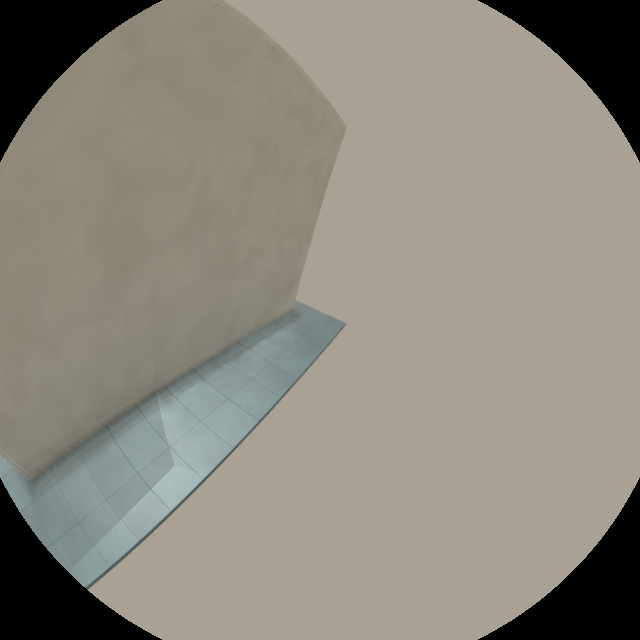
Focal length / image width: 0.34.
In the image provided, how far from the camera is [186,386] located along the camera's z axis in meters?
1.403

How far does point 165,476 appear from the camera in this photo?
77.1cm

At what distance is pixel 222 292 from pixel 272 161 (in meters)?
1.128

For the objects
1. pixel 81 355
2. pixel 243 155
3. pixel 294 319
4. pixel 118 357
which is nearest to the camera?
pixel 81 355

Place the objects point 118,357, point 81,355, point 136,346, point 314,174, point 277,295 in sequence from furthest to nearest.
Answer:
point 277,295
point 314,174
point 136,346
point 118,357
point 81,355

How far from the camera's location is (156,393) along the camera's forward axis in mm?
1224

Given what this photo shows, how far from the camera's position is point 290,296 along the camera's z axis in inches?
110.85

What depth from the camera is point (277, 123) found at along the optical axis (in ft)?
3.667

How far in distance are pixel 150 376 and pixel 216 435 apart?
62.7 centimetres

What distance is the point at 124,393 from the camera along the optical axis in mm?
943

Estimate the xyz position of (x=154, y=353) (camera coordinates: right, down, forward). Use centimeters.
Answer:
(-111.5, 22.6, 113.8)

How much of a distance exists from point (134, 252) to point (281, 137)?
1356 mm

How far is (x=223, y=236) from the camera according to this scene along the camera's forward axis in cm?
133.1

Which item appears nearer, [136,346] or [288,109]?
[136,346]

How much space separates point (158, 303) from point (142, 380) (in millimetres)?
568

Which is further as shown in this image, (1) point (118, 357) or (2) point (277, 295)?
(2) point (277, 295)

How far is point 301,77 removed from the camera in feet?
3.033

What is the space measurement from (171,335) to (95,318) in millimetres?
602

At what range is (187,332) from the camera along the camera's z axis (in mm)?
1385

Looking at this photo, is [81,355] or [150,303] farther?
[150,303]

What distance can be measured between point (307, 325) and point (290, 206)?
4.937 ft

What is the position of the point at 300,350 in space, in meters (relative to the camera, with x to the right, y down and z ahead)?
(-0.210, 0.328, 2.288)

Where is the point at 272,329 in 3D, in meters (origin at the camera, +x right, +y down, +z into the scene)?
(-0.559, 0.112, 2.487)
